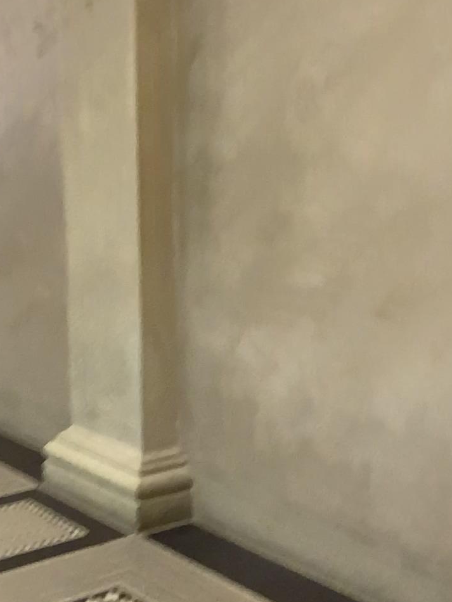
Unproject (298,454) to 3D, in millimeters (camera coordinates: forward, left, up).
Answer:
(3482, -252, -530)

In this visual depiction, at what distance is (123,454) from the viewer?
4007mm

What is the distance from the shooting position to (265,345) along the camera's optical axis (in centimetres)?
357

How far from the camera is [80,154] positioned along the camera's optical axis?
397 centimetres

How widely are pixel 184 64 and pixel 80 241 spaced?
2.62 feet

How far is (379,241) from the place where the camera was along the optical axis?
10.2ft

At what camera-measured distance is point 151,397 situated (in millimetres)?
4003

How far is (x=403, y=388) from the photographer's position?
3.09 m

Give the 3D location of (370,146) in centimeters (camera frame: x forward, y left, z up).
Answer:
(311, -43, 46)

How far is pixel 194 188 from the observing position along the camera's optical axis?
3790 mm

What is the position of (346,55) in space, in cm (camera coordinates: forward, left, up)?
(315, -36, 74)

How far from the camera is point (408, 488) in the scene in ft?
10.2

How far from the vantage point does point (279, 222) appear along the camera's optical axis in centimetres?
345
